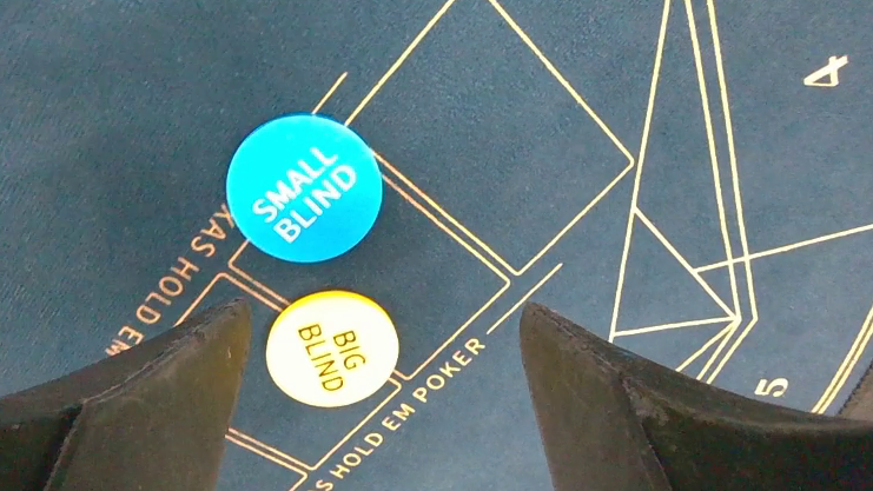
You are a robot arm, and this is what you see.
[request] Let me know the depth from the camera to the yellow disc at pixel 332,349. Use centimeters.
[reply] 19.4 centimeters
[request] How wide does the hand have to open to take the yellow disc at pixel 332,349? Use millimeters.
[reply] 50 millimeters
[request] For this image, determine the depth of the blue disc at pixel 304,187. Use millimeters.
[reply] 166 millimeters
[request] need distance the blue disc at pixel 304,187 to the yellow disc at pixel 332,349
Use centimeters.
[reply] 6.4 centimeters
